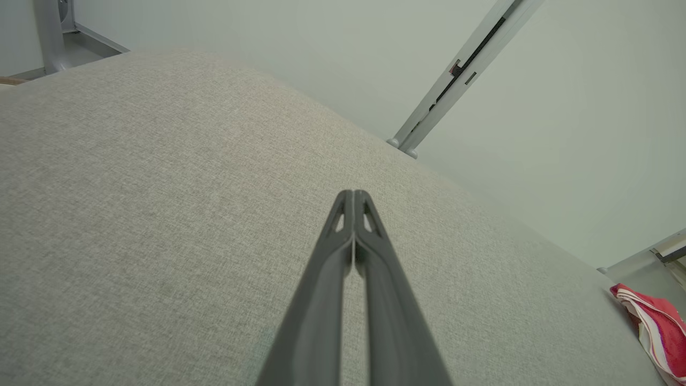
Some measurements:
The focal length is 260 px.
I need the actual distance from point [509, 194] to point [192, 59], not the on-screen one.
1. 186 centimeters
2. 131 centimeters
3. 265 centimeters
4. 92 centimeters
4

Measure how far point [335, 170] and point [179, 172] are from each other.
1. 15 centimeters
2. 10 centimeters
1

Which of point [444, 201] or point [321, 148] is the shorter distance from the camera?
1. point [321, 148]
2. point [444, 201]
1

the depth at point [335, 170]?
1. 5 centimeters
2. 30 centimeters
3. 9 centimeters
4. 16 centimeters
2

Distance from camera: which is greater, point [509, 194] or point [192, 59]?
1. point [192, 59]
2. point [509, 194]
2

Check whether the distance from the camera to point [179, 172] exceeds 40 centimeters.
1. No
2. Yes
1

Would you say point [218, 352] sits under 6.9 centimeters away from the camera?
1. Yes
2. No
2

